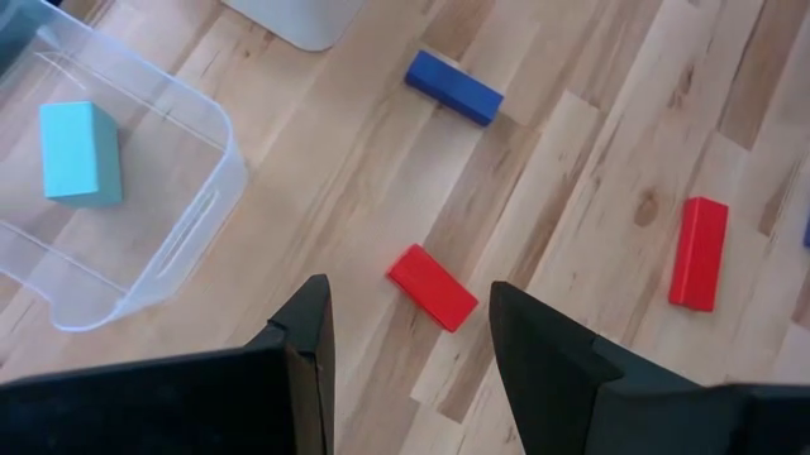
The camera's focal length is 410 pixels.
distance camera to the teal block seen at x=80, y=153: 25.2 centimeters
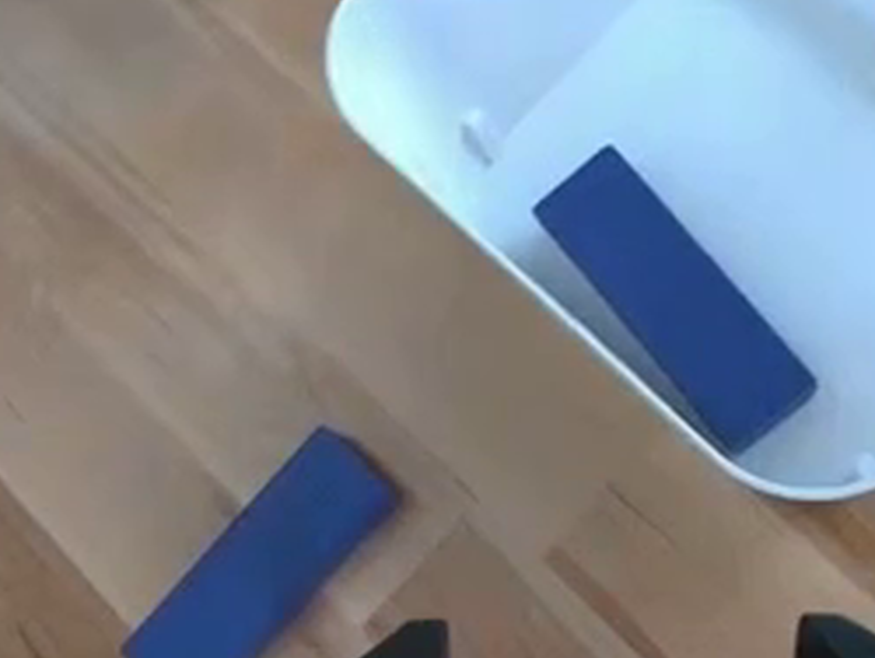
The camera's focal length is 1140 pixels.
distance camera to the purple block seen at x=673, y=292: 26.0 centimeters
